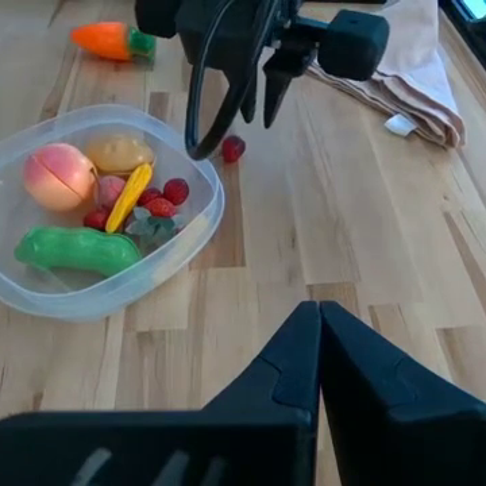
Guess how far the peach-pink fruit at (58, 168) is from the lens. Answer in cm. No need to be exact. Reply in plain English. The estimated depth of the peach-pink fruit at (58, 168) from the camera is 32 centimeters.
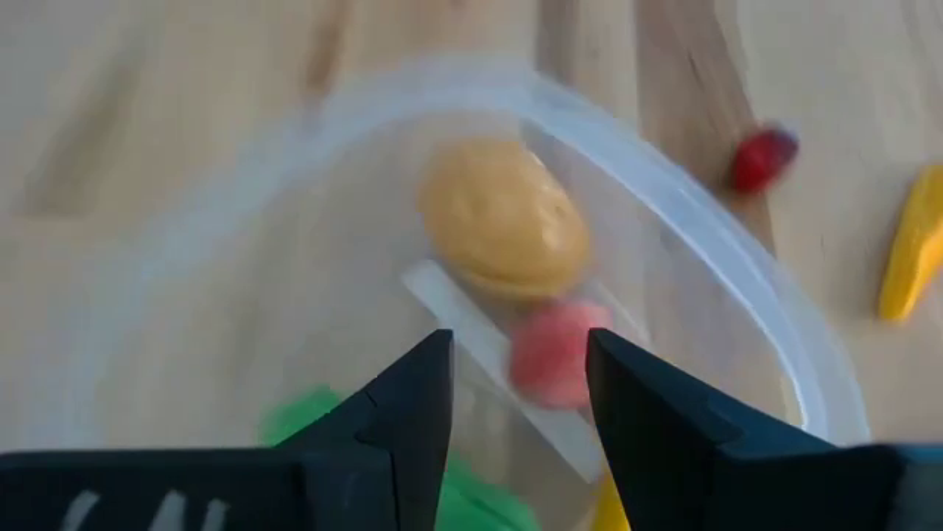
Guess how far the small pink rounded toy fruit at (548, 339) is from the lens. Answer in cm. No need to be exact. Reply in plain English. The estimated depth of the small pink rounded toy fruit at (548, 339) from the camera is 15 centimeters.
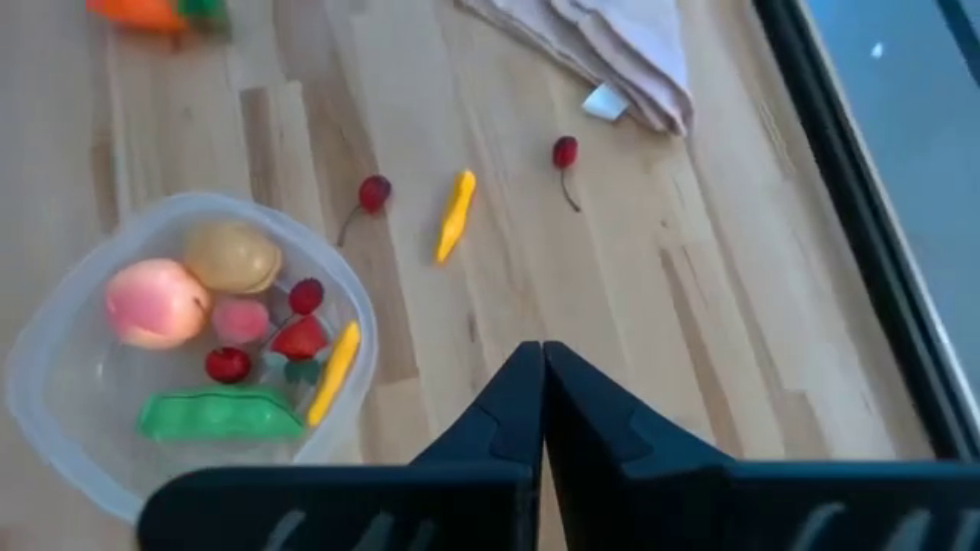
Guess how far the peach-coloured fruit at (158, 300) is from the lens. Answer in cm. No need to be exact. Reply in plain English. The estimated depth of the peach-coloured fruit at (158, 300) from the camera is 27 centimeters.
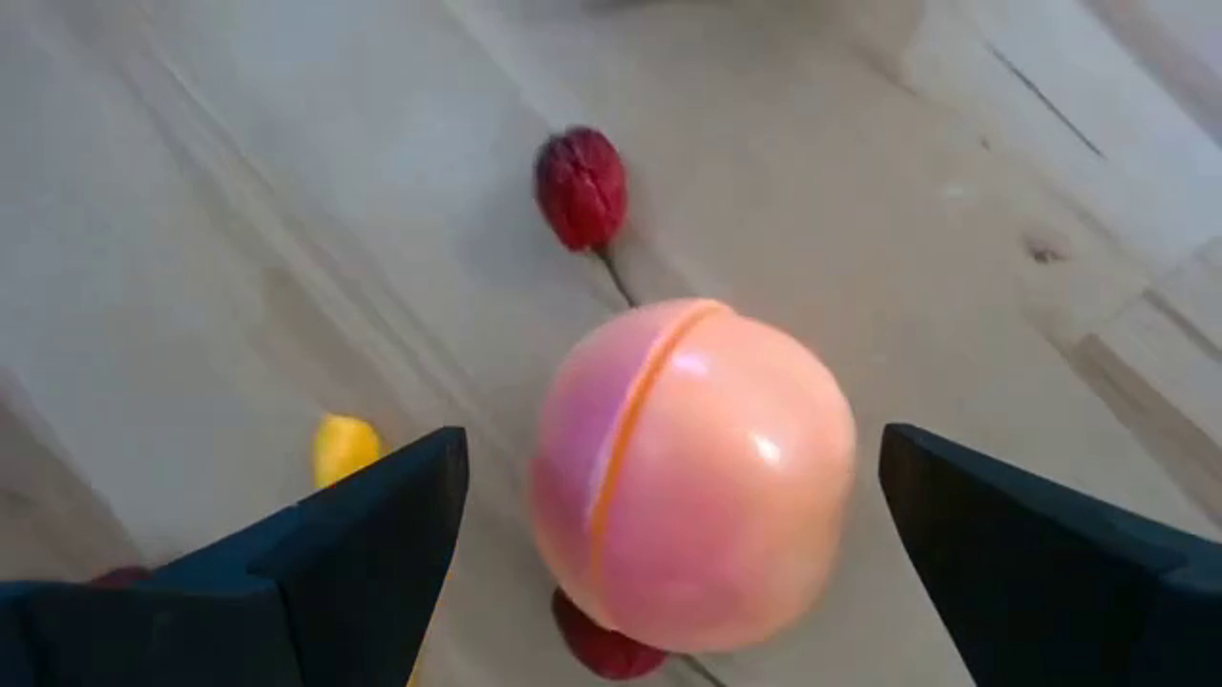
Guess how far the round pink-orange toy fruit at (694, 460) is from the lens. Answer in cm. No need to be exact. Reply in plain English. The estimated depth of the round pink-orange toy fruit at (694, 460) from the camera is 8 centimeters.
